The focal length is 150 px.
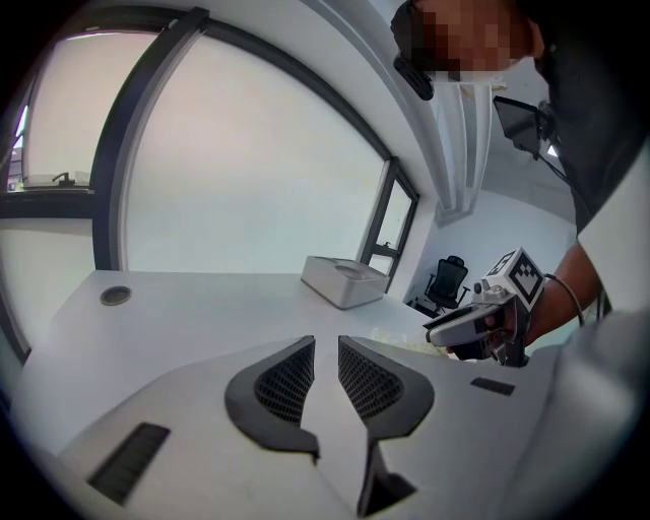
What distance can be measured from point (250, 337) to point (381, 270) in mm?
1991

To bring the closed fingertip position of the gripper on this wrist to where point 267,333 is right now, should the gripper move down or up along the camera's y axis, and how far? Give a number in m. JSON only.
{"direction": "down", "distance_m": 0.071}

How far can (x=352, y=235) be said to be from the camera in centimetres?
131.4

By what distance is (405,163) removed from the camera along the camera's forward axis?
1.241 m

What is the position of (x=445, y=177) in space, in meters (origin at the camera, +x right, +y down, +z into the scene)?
(1.478, -1.029, 1.468)

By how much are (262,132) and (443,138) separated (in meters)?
1.483

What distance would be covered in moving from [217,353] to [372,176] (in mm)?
1467

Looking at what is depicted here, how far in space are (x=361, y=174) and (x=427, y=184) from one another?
39.05 inches

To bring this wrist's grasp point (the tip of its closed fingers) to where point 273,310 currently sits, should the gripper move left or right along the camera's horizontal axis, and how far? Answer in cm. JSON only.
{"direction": "left", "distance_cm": 11.6}

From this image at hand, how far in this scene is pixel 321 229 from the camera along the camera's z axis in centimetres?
104.1

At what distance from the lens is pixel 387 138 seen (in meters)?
0.982

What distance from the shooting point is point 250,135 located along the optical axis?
0.547 meters

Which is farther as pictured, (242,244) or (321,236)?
(321,236)

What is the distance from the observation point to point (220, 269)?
2.241ft

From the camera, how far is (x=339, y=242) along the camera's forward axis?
4.019ft

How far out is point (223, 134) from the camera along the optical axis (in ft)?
1.552

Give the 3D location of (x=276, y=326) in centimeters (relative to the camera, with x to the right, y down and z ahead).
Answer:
(-8.9, 12.2, 26.2)

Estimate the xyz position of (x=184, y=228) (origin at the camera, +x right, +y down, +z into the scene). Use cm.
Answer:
(-60.2, -13.9, 51.2)

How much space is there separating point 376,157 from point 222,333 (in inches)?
60.13

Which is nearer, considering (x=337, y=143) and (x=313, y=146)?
(x=313, y=146)

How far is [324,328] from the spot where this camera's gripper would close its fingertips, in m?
0.205

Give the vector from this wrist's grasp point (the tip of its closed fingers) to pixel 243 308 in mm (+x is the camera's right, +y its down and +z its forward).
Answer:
(-171, 42, 167)

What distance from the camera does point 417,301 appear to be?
2.927 metres

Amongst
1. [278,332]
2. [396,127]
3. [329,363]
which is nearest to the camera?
[329,363]

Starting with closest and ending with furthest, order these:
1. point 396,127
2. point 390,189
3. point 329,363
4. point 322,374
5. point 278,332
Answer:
point 322,374
point 329,363
point 278,332
point 396,127
point 390,189

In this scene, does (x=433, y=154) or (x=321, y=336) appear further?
(x=433, y=154)

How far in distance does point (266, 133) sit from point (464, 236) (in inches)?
136.99
